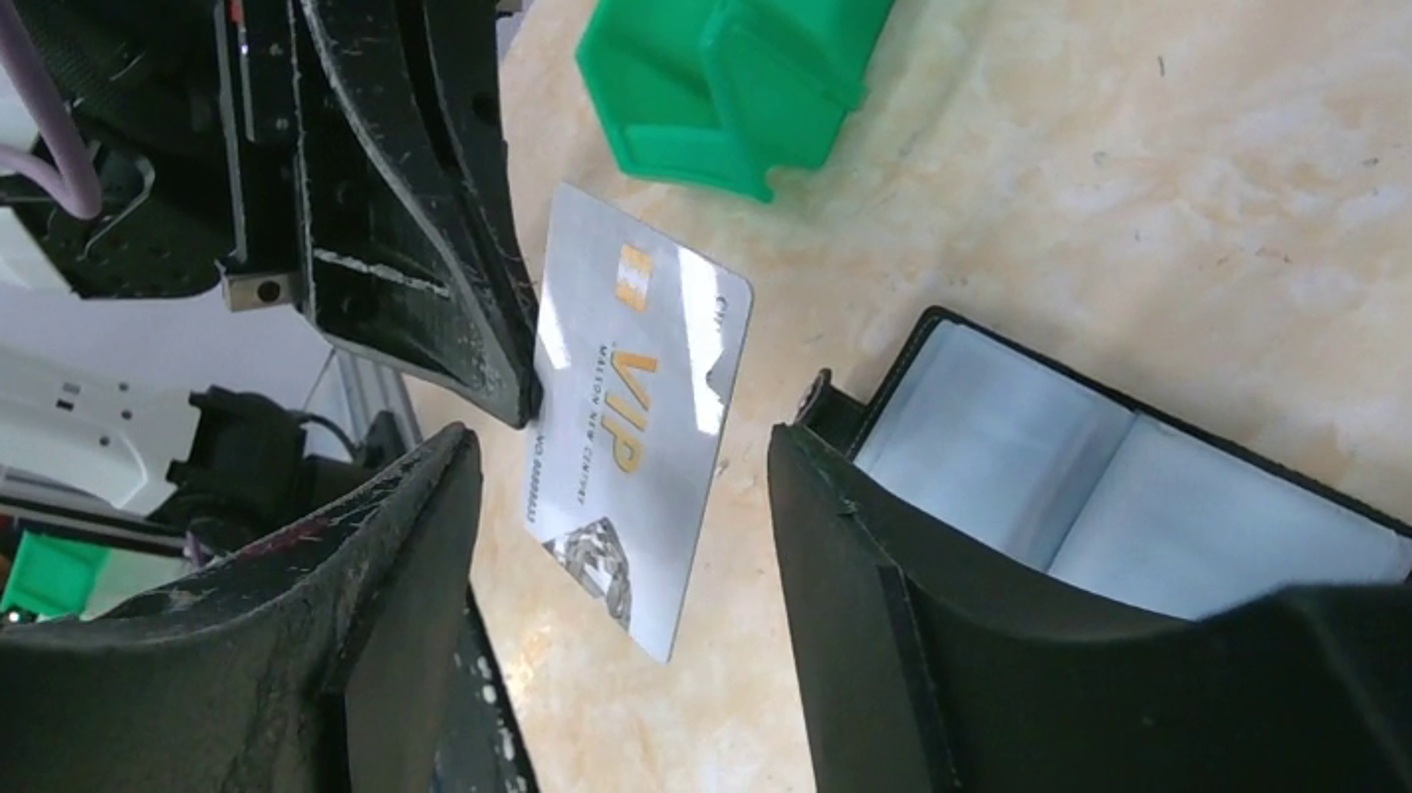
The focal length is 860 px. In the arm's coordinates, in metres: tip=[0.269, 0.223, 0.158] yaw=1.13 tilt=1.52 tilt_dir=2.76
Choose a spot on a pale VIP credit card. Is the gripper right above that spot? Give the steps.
Pale VIP credit card: at (641, 302)
Going straight down, the gripper lands at: (669, 457)
Gap right in the image ≈ 0.009 m (measured in the arm's xy plane; from this camera angle, the point appears left of the landing spot)
Gap up in the image ≈ 0.022 m
Image right, in the arm's axes = (cos(yaw), sin(yaw)) = (cos(1.13), sin(1.13)) = (0.427, 0.904)
Image up, in the arm's axes = (-sin(yaw), cos(yaw)) = (-0.904, 0.427)
Move = gap right × image right + gap up × image up = 0.009 × (0.427, 0.904) + 0.022 × (-0.904, 0.427) = (-0.016, 0.018) m
New position = tip + move = (0.269, 0.223) + (-0.016, 0.018) = (0.253, 0.241) m
Length of the move = √((-0.016)² + 0.018²) = 0.024 m
Lined up (within 0.02 m)? 0.024 ≥ 0.02, so no
